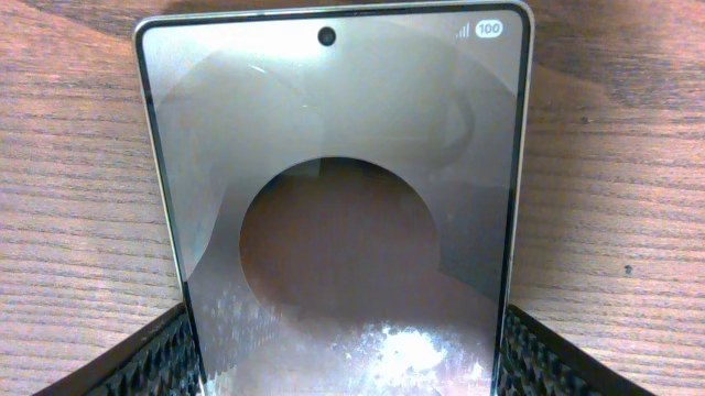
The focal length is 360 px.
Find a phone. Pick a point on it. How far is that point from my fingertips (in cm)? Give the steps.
Where the fingertips would meet: at (351, 325), depth ≈ 9.5 cm
Phone: at (336, 113), depth ≈ 7.5 cm
Forward = object depth - fingertip depth = 7.5 - 9.5 = -2.0 cm
Right of the fingertips ≈ -0.3 cm
Down from the fingertips ≈ -5.2 cm
Straight-line distance = sqrt(forward^2 + right^2 + down^2) = sqrt((-2.0)^2 + (-0.3)^2 + (-5.2)^2) = 5.6 cm
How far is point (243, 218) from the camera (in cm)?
8.6
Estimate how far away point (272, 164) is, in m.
0.081
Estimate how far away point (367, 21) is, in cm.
6.9
